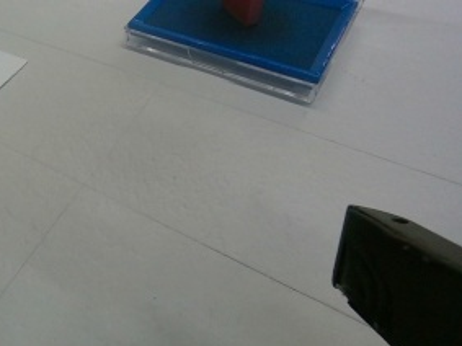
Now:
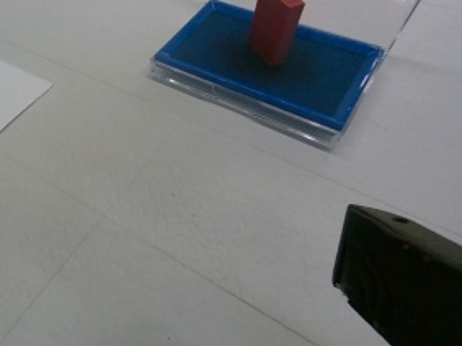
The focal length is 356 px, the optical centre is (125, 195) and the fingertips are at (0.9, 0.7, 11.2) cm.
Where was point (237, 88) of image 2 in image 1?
[213, 50]
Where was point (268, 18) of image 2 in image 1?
out of view
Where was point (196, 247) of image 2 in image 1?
[178, 208]
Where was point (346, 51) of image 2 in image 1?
[321, 5]
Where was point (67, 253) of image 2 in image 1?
[49, 223]
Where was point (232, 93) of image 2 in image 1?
[208, 55]
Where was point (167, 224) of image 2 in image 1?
[148, 188]
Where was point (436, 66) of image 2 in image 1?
[412, 14]
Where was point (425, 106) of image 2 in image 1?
[401, 55]
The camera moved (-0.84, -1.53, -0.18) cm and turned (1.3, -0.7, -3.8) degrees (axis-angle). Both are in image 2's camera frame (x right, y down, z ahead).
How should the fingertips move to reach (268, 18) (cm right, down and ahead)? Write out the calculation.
In image 1: out of view, so can't triangulate
Depth by eye ≈ 22.3 cm
Right of the camera ≈ 9.1 cm
Down from the camera ≈ -11.2 cm
Offset = (right, down, depth) − fingertips = (9.1, -11.2, 22.3) − (0.9, 0.7, 11.2) = (8.2, -11.9, 11.1) cm
Between the fingers? no
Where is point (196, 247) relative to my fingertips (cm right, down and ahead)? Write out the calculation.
In image 1: (178, 208)
Lens distortion: small
With the camera's turn undone = (178, 208) rotated by (-1.3, 0.7, 3.8) degrees = (181, 220)
Disparity in y = 220 − 247 = -27 px
Pixels from centre = 220 − 195 = 25 px
Depth = (focal length × move down − pixels from centre × move ahead) / disparity = (356 × (-1.53) − 25 × (-0.18)) / (-27) = (-544.68 − (-4.5)) / (-27) = -540.18 / (-27) = 20.0 cm
Right of the camera = (x − centre x) × depth / focal length = (196 − 125) × 20.0 / 356 = 4.0 cm
Down from the camera = (y − centre y) × depth / focal length = (247 − 195) × 20.0 / 356 = 2.9 cm
Offset = (right, down, depth) − fingertips = (4.0, 2.9, 20.0) − (0.9, 0.7, 11.2) = (3.1, 2.2, 8.8) cm
Between the fingers? no
